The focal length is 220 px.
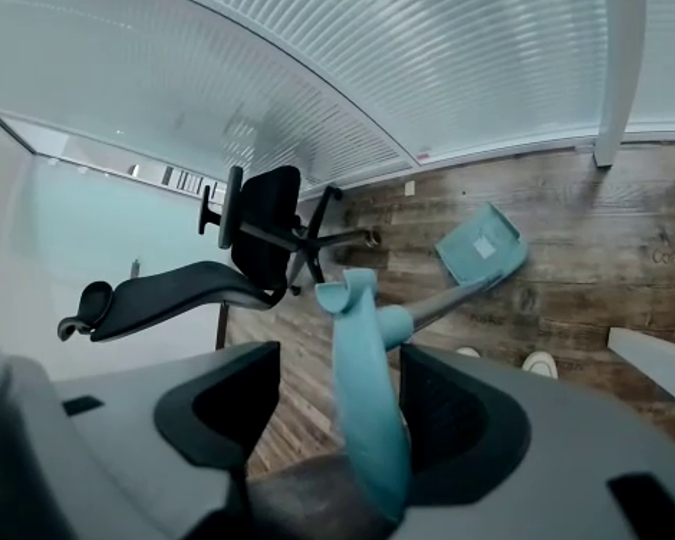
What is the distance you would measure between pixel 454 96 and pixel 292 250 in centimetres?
65.7

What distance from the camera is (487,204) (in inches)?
22.32

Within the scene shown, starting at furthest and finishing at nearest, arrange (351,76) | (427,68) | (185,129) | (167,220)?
(167,220), (185,129), (351,76), (427,68)

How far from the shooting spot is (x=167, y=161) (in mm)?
965

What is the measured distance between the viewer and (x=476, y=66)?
299 millimetres

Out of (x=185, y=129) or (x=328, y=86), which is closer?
(x=328, y=86)

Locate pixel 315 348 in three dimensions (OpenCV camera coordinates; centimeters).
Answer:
(-11.5, 40.9, 111.1)

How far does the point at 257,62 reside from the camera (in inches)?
15.05

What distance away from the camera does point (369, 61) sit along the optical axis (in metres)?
0.356

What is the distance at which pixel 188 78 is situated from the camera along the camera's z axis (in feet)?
1.371

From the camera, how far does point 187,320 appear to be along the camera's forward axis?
1.852 metres

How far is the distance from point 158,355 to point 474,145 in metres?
2.674

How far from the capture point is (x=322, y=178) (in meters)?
1.056

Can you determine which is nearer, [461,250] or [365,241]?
[461,250]

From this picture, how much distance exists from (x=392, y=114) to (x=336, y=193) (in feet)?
1.828

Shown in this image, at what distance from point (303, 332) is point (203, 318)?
1.371 m

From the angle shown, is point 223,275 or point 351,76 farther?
point 223,275

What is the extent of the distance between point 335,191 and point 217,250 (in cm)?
151.1

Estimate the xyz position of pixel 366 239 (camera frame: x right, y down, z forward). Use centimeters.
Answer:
(11.9, -12.4, 86.2)

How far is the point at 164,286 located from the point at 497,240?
1.128 m

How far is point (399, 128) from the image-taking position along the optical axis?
0.572m

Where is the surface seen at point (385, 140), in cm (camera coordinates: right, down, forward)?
(15.6, -41.8, 61.4)

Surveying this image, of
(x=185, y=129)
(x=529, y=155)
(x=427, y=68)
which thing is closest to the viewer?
(x=427, y=68)
